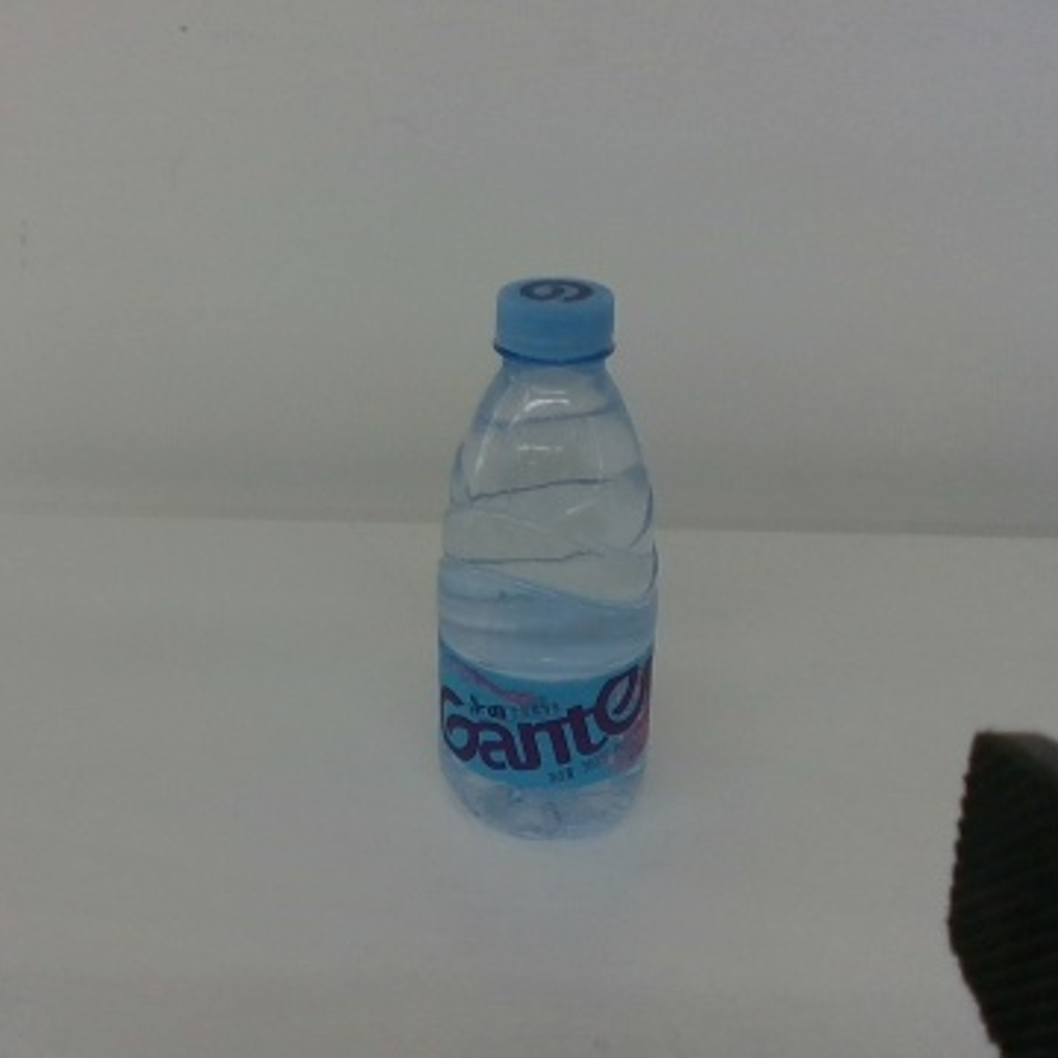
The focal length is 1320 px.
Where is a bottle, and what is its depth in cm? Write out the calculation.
Position in the image: (551, 559)
Edge pixels: (548, 280), (548, 836)
Size in the image = 836 - 280 = 556 px
True size ≈ 16.0 cm
Distance from the camera = focal length * true size / size in the image = 1320 * 16.0 / 556 = 38.0 cm
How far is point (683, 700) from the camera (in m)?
0.468
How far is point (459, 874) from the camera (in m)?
0.387
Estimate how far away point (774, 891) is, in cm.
38.1
